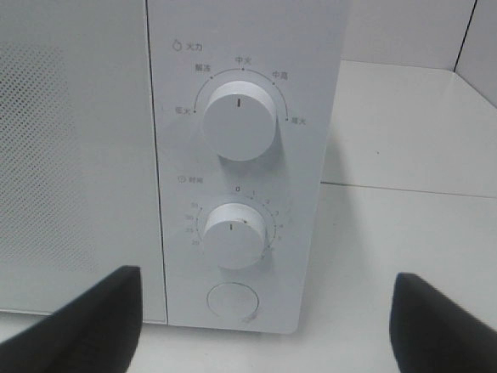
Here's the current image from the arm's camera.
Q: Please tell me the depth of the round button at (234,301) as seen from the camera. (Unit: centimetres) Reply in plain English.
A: The depth is 29.1 centimeters.
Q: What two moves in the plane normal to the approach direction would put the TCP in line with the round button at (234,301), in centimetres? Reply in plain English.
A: 2.3 centimeters to the left and 10.4 centimeters down, roughly.
